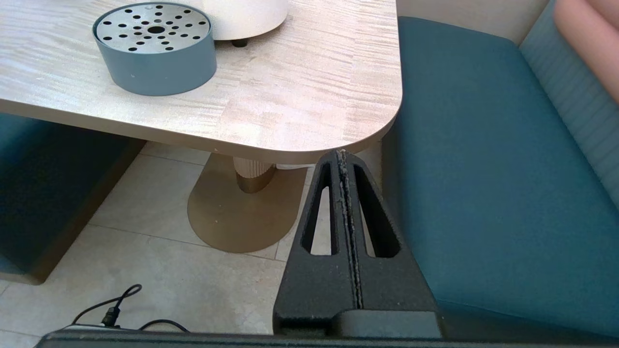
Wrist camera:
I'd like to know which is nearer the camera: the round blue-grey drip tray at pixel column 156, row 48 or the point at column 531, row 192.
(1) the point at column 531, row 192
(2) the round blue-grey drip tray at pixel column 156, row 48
2
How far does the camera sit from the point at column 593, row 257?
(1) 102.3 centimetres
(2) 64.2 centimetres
2
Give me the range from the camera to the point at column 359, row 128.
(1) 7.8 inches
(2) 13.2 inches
2
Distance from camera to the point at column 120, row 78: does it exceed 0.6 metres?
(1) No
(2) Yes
1
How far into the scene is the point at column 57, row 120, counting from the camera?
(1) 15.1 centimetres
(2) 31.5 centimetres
2
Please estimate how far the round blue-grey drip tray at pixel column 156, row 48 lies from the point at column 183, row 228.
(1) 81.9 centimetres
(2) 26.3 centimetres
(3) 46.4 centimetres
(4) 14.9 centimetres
1
